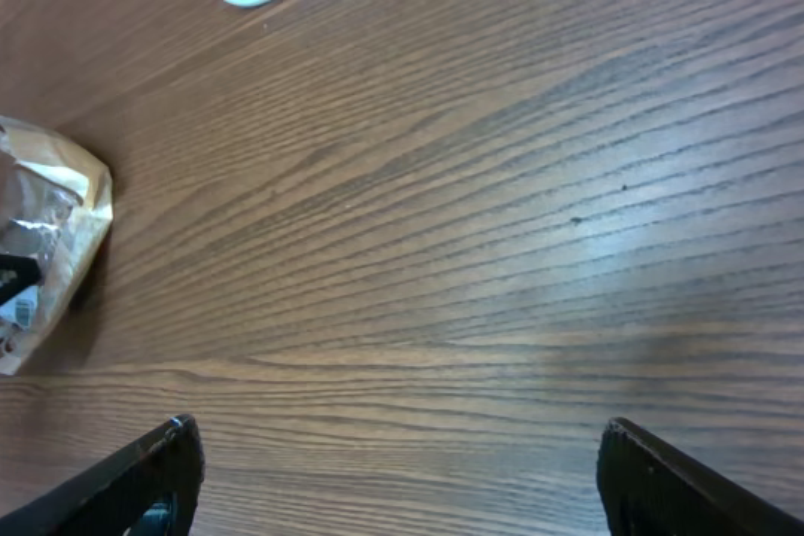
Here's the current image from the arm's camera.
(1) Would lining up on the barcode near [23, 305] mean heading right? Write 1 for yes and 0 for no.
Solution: 0
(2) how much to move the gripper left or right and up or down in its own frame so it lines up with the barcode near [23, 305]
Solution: left 0.276 meters, down 0.101 meters
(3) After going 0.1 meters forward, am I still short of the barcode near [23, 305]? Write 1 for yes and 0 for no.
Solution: 1
